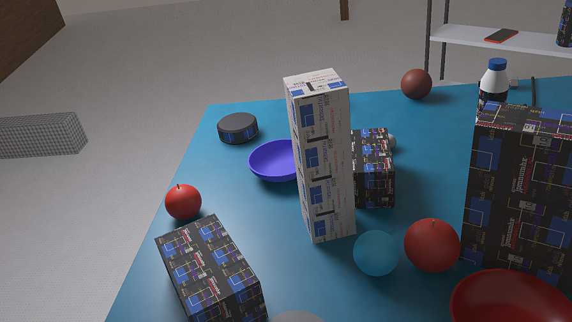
### Tell me how far into the scene the box at (322, 152) sits, measured from the camera. [cm]
57.4 cm.

### How far back from the lens is the ball at (376, 253)? [cm]
55.9 cm.

### Depth of the surface at (474, 237) from the viewer? [cm]
56.4 cm.

### Let me know the depth of the surface at (491, 225). [cm]
54.0 cm.

